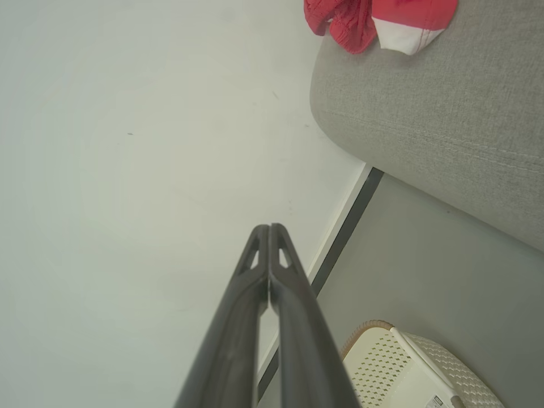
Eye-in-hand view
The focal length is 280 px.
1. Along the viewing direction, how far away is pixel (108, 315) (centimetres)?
About 67.9 cm.
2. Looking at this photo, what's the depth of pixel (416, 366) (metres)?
About 0.487 m.
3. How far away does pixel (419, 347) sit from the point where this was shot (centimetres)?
About 38.3 cm.
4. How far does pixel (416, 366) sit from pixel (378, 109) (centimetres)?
About 46.4 cm.
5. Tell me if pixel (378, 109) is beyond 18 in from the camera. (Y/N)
N.
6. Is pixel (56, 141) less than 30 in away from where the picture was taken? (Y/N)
Y.
